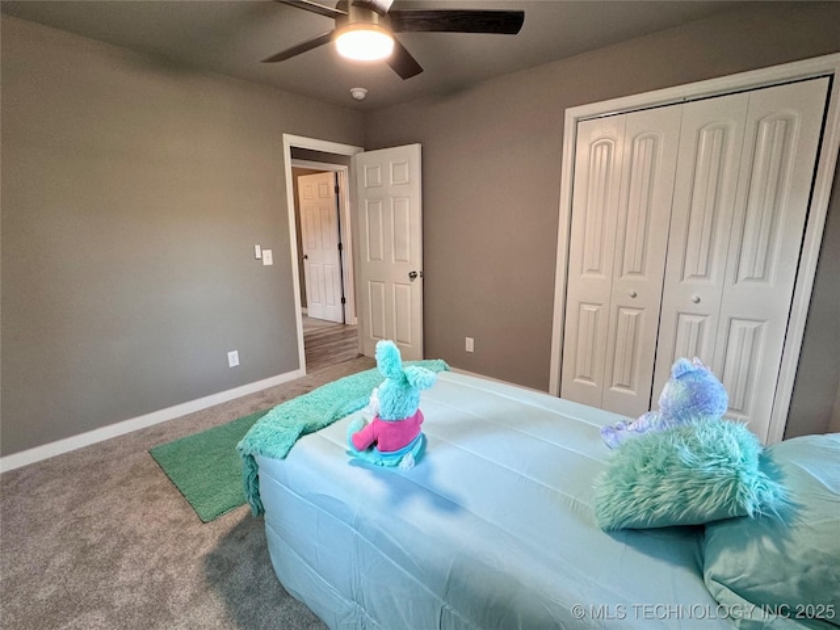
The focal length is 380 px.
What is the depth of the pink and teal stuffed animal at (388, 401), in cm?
115.4
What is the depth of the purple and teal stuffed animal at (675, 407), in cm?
109.6
